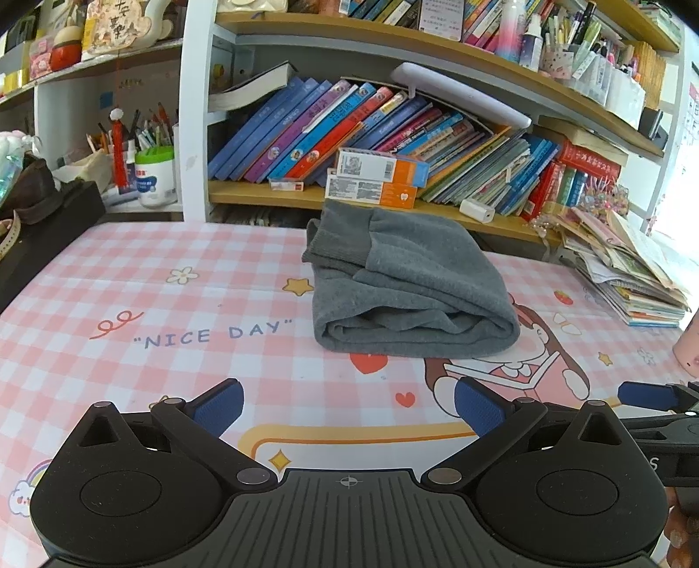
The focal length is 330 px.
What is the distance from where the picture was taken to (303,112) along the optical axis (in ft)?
1.508

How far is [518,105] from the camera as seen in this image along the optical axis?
1.806 feet

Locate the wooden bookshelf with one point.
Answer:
(271, 194)

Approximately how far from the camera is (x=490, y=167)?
0.524m

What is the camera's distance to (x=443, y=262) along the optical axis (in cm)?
32.7

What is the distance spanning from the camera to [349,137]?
482mm

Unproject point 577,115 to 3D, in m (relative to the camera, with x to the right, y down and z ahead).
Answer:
(0.471, -0.388, 0.472)

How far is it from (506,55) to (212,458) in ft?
1.983

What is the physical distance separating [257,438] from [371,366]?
115 mm

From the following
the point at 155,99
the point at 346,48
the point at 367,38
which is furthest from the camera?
the point at 155,99

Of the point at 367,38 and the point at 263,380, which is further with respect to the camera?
the point at 367,38

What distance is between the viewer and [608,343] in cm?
35.2

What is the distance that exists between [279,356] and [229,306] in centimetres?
8.6

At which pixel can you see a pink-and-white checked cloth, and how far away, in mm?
(130, 279), 324 mm

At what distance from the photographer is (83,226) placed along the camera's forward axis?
399 millimetres

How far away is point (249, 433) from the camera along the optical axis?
0.207m

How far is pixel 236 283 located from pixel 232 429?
0.183 meters

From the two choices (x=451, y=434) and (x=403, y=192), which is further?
(x=403, y=192)

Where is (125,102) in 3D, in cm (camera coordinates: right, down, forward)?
(-54.7, -48.5, 53.7)
